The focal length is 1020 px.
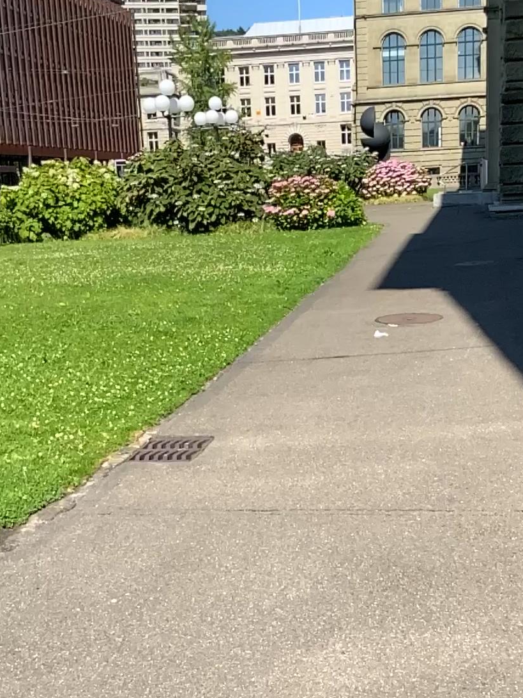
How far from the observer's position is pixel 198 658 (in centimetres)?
319

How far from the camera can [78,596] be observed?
3747mm

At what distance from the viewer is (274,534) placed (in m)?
4.23

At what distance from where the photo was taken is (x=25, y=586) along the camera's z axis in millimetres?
3869

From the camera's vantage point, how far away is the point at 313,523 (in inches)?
169

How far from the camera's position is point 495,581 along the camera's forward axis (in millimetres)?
3603

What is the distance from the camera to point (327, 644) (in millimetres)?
3223
